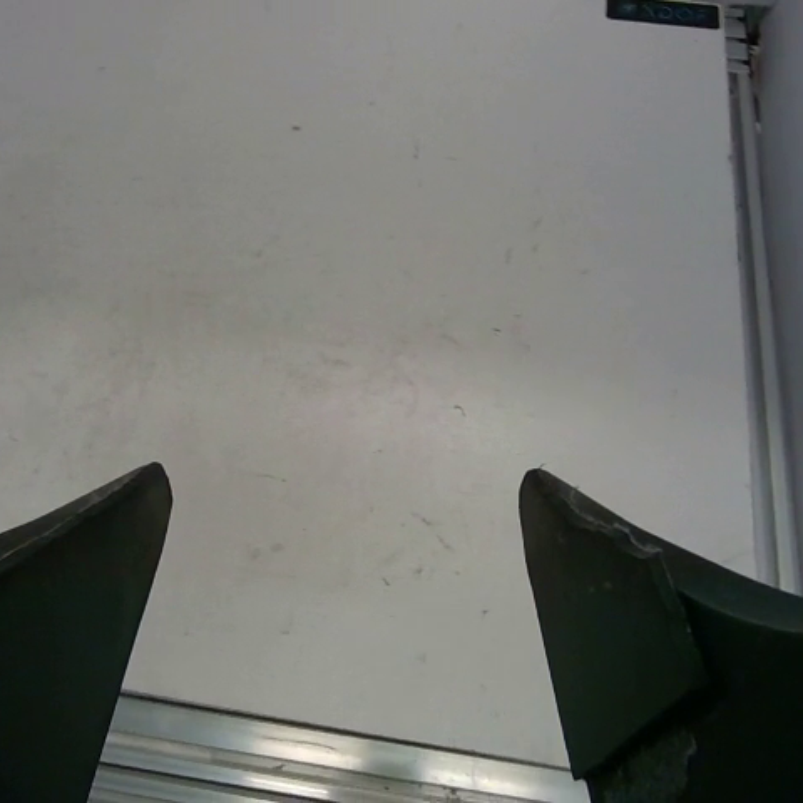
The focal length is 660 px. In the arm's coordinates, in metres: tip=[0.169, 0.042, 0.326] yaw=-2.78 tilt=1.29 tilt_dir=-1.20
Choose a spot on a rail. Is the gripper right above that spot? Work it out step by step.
Rail: pixel (337, 753)
Where the gripper would land: (378, 618)
Gap right in the picture ≈ -0.026 m
Gap up in the picture ≈ -0.083 m
Picture right, in the arm's axes = (cos(yaw), sin(yaw)) = (cos(-2.78), sin(-2.78)) = (-0.935, -0.354)
Picture up, in the arm's axes = (-sin(yaw), cos(yaw)) = (0.354, -0.935)
Move = gap right * picture right + gap up * picture up = -0.026 * (-0.935, -0.354) + (-0.083) * (0.354, -0.935) = (-0.005, 0.087) m
New position = tip + move = (0.169, 0.042) + (-0.005, 0.087) = (0.164, 0.129) m
Distance to move = sqrt((-0.005)^2 + 0.087^2) = 0.087 m
Lined up (within 0.02 m)? 0.087 >= 0.02, so no
